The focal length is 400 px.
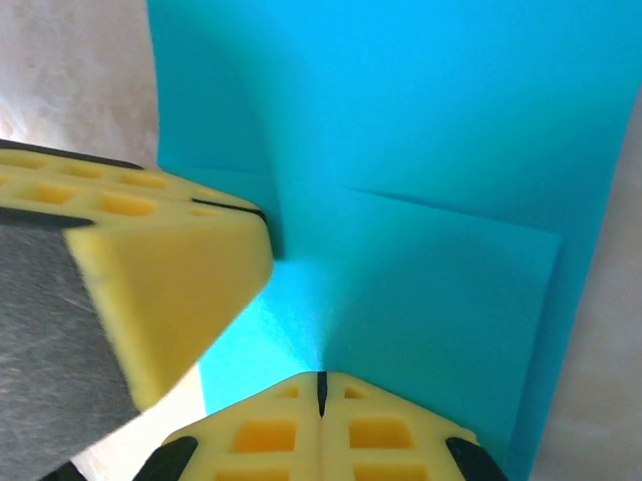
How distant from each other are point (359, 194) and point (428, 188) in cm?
1.3

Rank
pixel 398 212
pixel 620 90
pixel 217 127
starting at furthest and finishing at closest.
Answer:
pixel 217 127 > pixel 398 212 > pixel 620 90

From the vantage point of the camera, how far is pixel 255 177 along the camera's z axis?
8.9cm

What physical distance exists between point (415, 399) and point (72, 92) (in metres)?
0.138

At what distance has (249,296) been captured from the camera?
3.29 inches

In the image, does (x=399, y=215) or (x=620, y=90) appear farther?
(x=399, y=215)

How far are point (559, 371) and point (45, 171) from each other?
0.331 feet

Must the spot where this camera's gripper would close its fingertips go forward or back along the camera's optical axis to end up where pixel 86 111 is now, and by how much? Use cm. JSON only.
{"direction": "forward", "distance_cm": 3.3}

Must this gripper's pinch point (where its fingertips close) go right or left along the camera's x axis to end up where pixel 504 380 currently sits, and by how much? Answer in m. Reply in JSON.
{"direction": "right", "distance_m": 0.032}

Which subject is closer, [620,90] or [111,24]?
[620,90]

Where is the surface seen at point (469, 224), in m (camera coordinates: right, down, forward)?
(0.024, -0.003, 0.064)

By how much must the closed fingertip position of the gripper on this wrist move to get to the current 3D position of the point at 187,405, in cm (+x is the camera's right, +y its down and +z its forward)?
(-5.2, 2.6, 5.8)

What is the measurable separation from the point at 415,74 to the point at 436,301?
1.53 inches

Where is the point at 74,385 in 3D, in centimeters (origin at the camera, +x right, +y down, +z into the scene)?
(-4.0, 2.3, 6.3)

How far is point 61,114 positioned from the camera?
13.7 cm

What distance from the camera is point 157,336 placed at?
0.065 metres

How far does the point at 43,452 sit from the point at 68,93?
0.369ft

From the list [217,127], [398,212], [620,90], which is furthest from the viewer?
[217,127]

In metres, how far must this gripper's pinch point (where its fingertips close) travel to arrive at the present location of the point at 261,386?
0.027

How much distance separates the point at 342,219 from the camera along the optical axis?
0.077 metres

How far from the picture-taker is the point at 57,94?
13.4 cm

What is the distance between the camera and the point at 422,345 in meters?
0.077

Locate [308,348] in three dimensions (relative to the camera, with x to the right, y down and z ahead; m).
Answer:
(-0.003, 0.025, 0.096)

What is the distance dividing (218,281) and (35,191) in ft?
0.114

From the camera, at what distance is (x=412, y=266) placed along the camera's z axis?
7.2cm

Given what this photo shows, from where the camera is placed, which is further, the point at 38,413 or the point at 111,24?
the point at 111,24

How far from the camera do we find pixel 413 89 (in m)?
0.063
